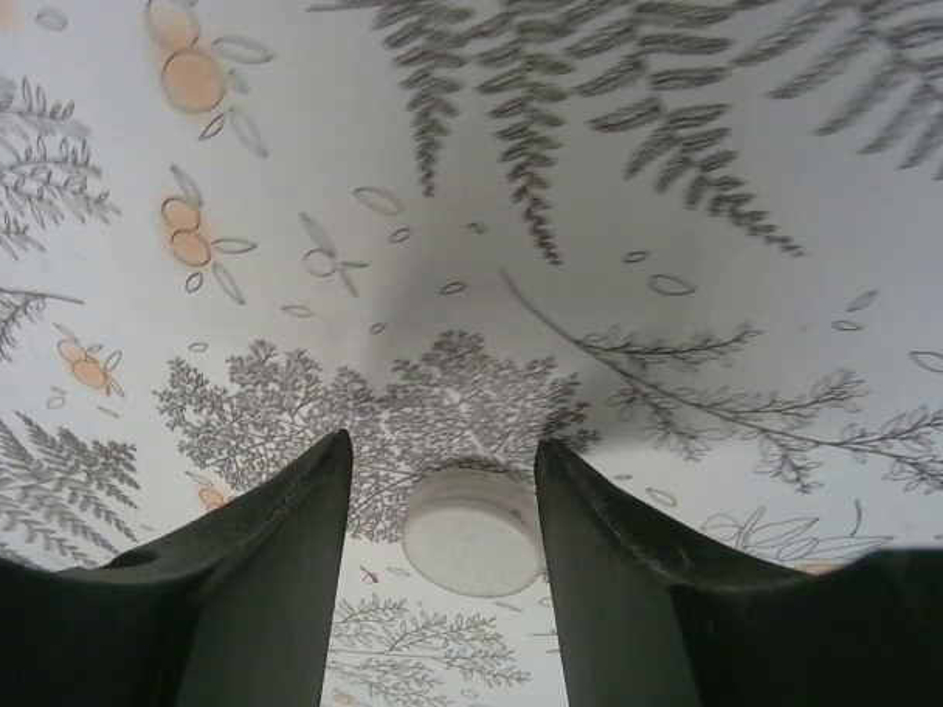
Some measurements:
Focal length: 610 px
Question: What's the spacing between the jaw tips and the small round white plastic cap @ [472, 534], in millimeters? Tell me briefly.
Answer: The small round white plastic cap @ [472, 534] is 28 millimeters away.

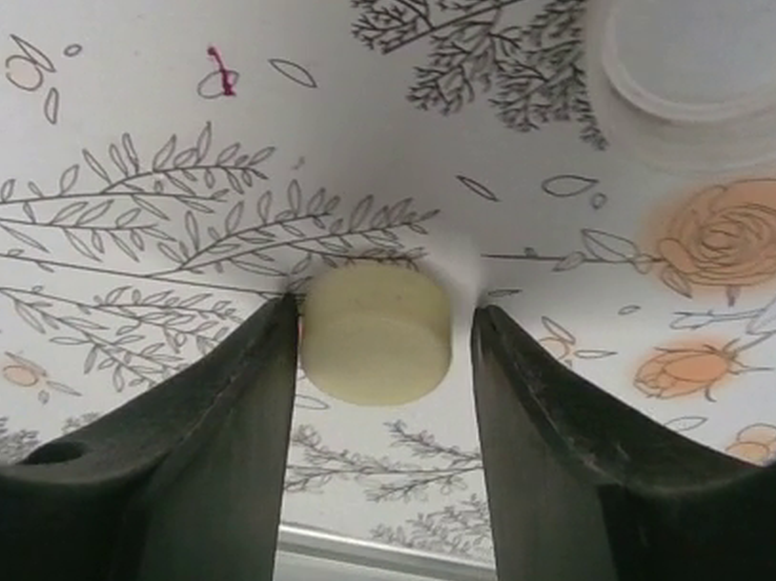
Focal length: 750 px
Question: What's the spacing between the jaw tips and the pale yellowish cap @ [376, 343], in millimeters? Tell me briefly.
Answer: The pale yellowish cap @ [376, 343] is 11 millimeters away.

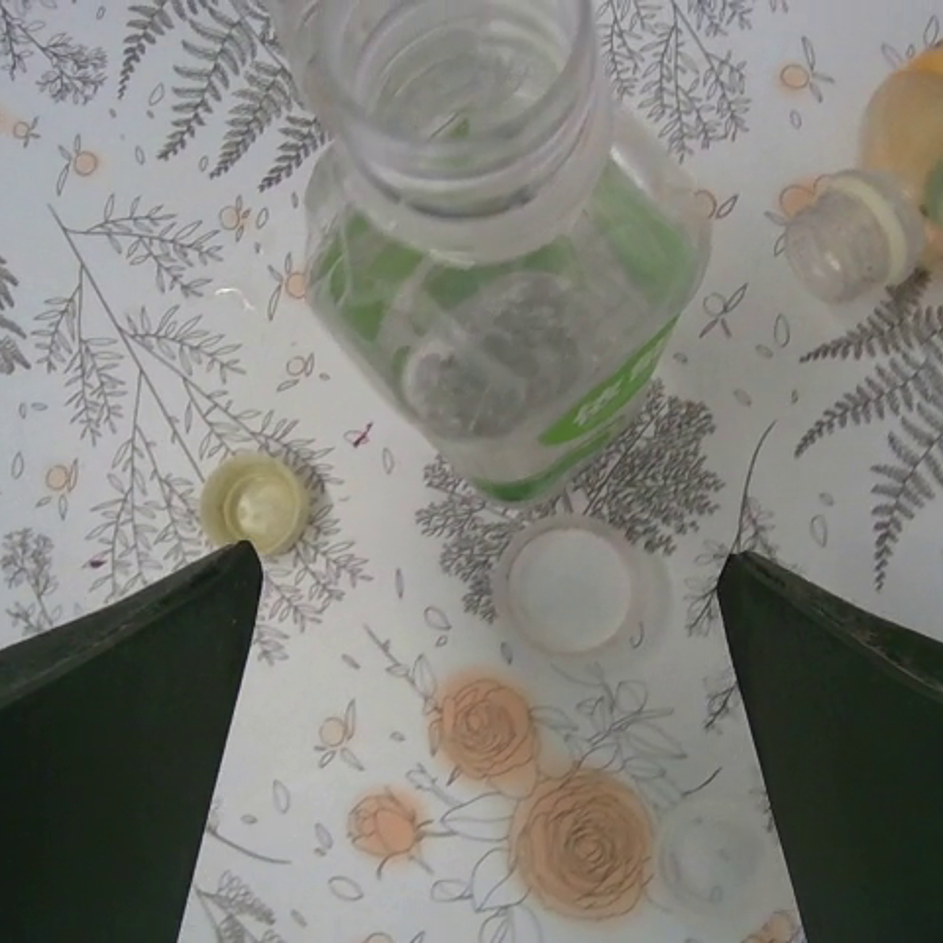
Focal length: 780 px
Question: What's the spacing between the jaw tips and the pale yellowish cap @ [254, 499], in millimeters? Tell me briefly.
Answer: The pale yellowish cap @ [254, 499] is 112 millimeters away.

